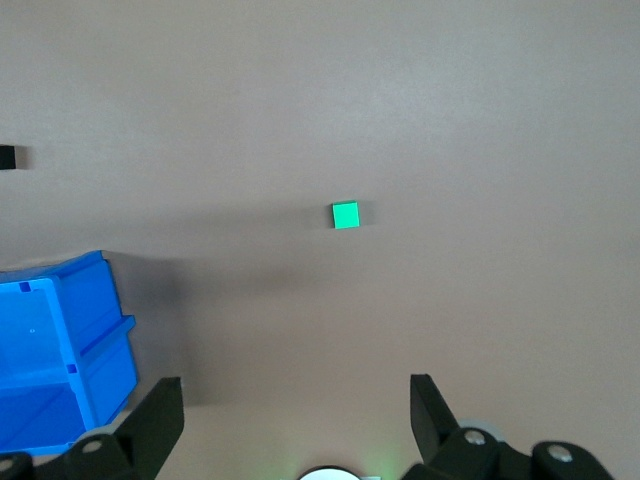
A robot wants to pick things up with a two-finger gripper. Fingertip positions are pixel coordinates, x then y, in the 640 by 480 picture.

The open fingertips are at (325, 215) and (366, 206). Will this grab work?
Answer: Yes

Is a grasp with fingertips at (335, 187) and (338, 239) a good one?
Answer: Yes

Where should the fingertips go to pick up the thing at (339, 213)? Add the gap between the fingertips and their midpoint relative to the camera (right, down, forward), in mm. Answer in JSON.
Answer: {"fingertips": [[327, 215], [364, 210]], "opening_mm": 55, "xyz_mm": [35, -42, 579]}

